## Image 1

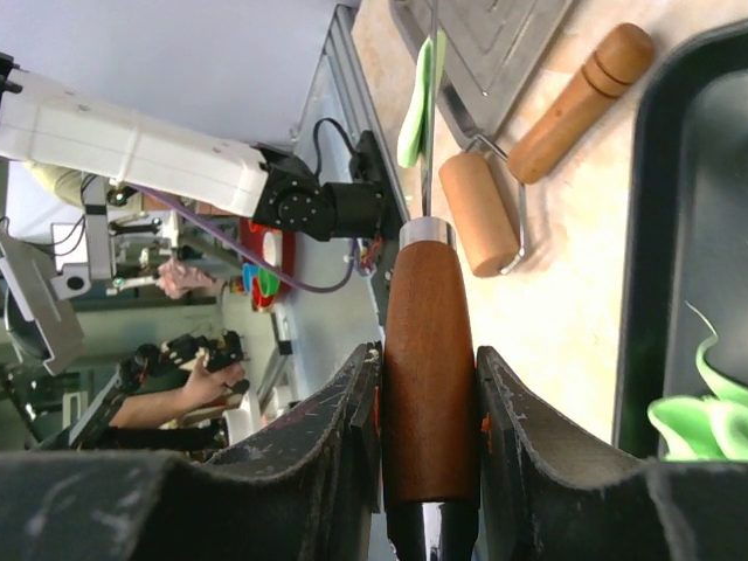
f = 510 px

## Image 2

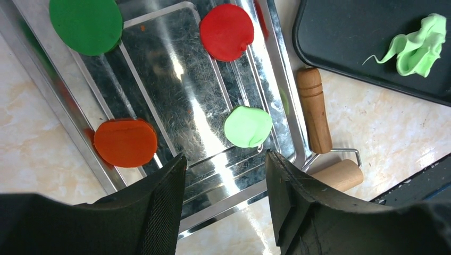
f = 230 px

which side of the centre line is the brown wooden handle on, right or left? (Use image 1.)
right

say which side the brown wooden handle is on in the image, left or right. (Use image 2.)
right

